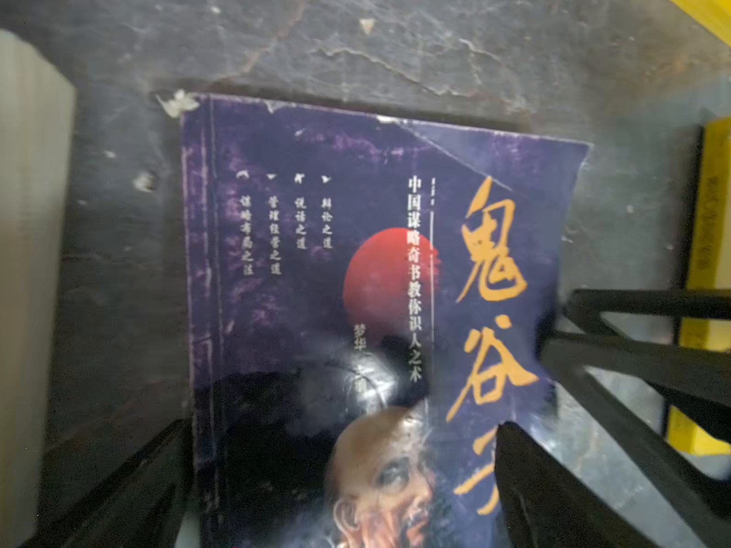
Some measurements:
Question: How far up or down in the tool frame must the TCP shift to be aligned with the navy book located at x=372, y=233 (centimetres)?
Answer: up 5.1

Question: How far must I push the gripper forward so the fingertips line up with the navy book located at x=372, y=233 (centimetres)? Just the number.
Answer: 3.4

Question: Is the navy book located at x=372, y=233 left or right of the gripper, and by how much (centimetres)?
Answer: right 1.1

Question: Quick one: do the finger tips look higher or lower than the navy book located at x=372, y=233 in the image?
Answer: lower

